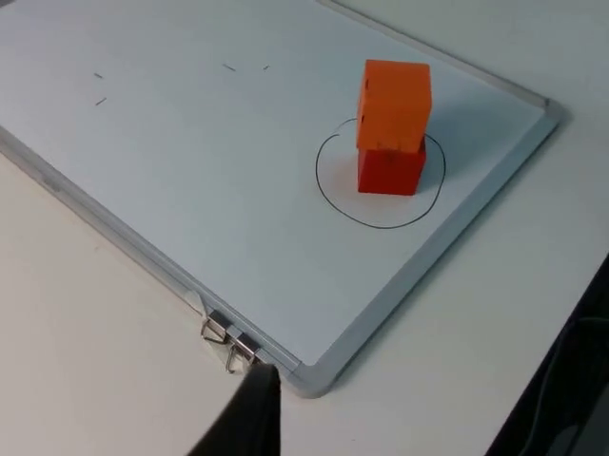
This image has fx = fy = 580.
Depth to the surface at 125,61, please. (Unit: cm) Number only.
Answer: 62.2
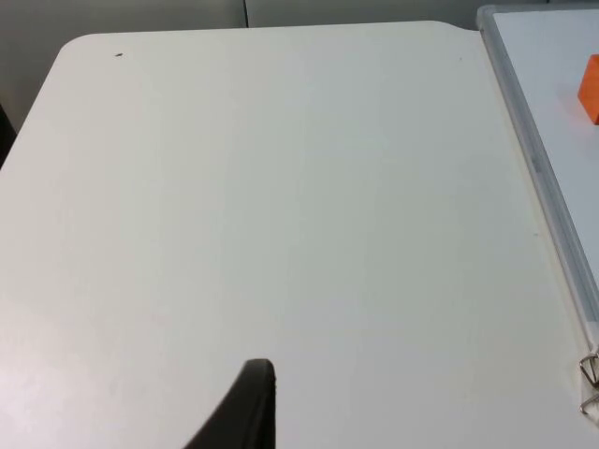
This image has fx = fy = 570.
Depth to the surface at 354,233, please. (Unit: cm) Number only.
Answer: 51.6
